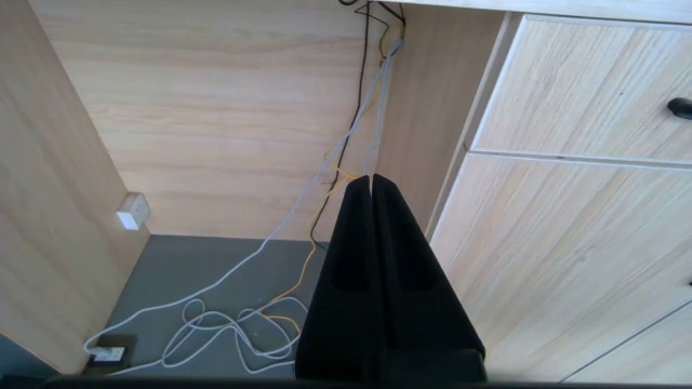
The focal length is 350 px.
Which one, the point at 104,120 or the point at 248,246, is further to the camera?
the point at 248,246

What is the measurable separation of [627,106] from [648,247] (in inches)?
10.71

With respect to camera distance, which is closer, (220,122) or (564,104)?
(564,104)

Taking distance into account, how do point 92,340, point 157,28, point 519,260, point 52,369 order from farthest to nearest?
point 92,340 > point 52,369 > point 157,28 > point 519,260

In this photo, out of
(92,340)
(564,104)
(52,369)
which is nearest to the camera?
(564,104)

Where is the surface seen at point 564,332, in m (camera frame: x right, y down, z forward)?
(0.414, 0.244, 0.682)

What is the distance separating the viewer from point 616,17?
0.271 m

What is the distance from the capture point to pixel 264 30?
71.6cm

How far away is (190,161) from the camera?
3.155ft

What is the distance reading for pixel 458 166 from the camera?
1.251 feet

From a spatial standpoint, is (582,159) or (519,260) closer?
(582,159)

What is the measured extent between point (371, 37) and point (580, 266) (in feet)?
1.760

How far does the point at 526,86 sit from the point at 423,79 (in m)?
0.223

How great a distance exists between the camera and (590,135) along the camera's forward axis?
1.149ft

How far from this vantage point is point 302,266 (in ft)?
3.763

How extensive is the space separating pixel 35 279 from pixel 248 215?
511mm

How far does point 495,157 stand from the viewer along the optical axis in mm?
366

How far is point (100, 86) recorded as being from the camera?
81.3cm

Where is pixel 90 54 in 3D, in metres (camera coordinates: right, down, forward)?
(-0.546, -0.318, 0.763)

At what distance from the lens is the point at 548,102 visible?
0.322 meters

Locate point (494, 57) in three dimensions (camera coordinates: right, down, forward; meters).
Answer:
(0.129, -0.126, 0.310)

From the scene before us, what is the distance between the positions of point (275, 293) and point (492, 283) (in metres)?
0.708

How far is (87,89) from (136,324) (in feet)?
2.071
